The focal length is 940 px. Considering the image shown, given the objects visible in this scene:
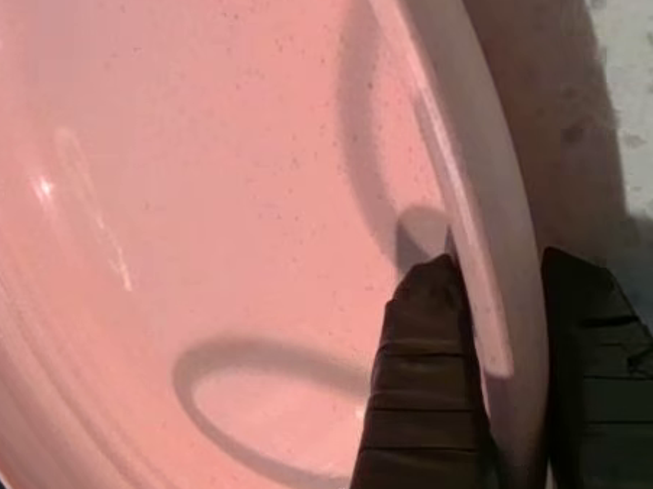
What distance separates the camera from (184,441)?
0.240 m

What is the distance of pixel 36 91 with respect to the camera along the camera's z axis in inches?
9.32

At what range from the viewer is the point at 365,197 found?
170 mm

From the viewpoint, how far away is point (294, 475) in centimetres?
21.5

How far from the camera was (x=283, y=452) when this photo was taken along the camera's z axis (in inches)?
8.57

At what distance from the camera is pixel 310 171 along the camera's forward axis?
181mm

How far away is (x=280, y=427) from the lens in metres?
0.216

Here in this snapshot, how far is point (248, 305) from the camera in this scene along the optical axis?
21.1cm
